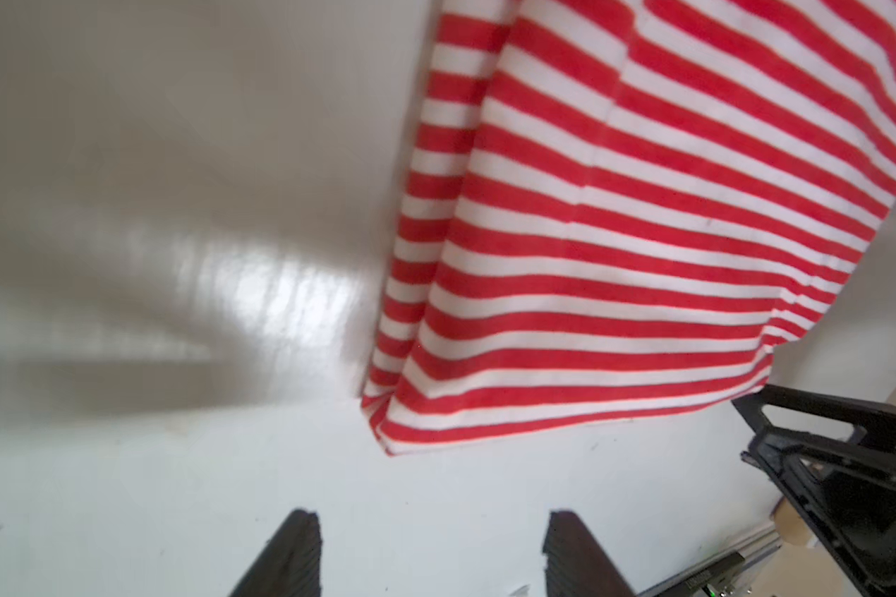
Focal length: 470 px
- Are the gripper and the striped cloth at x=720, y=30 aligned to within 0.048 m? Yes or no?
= no
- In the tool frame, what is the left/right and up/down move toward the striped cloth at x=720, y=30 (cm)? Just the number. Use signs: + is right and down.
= 6.8, -8.5
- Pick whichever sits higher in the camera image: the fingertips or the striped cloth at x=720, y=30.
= the striped cloth at x=720, y=30
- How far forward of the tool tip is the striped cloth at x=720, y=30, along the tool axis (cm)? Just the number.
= 6.0
